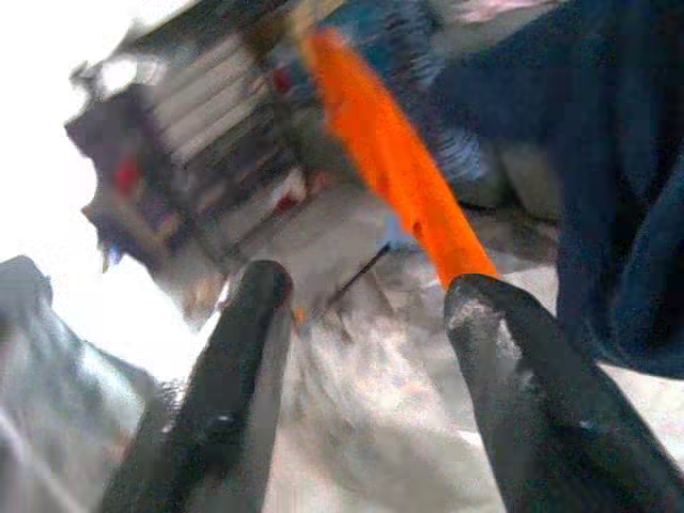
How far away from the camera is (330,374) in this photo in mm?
1093

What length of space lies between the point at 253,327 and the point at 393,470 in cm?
89.1

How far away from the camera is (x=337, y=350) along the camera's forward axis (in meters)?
1.147

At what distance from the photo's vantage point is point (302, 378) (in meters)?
1.127

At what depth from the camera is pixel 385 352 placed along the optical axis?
3.493 ft

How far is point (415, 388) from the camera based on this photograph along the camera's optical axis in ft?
3.126

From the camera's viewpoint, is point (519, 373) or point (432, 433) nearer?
point (519, 373)

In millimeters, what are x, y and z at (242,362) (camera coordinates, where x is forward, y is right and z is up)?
(63, -15, -16)

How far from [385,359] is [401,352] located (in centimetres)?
4.4

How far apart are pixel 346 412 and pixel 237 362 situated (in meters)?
0.985

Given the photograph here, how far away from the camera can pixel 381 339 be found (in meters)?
1.099

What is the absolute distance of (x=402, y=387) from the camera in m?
0.970

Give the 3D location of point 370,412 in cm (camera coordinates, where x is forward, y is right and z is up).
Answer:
(95.9, 5.8, -35.0)

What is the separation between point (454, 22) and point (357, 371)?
0.866 meters

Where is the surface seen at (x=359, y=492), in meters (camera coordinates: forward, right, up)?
(0.848, 0.031, -0.470)

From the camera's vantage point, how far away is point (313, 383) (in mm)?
1098

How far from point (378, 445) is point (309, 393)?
24.6 centimetres

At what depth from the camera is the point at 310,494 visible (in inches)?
34.80

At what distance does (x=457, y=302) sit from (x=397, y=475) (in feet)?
2.831
